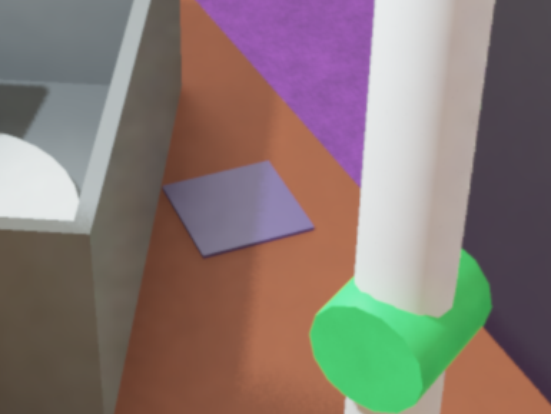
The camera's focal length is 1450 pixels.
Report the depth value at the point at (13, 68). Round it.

119 cm.

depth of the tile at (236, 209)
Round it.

107 cm.

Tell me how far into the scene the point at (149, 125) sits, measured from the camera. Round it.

101 cm.

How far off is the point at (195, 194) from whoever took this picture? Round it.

108 cm.

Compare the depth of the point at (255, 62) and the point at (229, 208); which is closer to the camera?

The point at (229, 208).

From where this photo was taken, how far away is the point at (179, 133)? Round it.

114 cm.

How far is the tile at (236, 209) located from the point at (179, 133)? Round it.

11 cm.

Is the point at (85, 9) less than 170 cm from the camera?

Yes.

